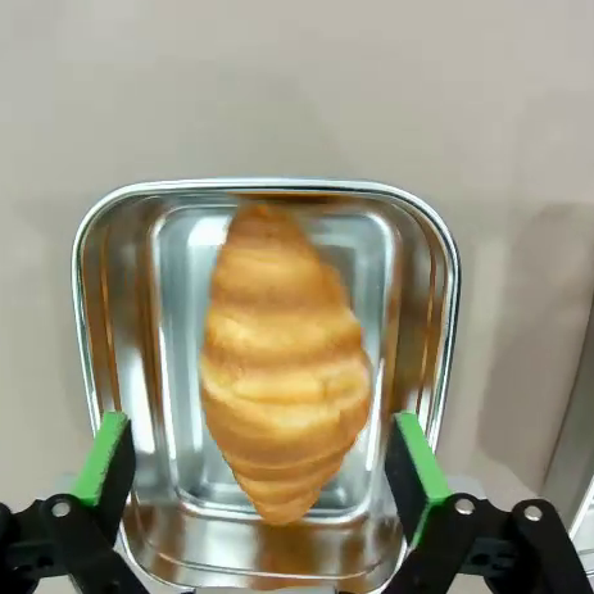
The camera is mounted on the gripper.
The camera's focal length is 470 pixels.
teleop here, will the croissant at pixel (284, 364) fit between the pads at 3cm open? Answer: No
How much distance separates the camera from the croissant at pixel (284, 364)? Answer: 15.1cm
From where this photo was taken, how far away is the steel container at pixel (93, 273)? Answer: 15.3cm
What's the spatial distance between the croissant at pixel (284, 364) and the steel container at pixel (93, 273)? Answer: 7.2cm
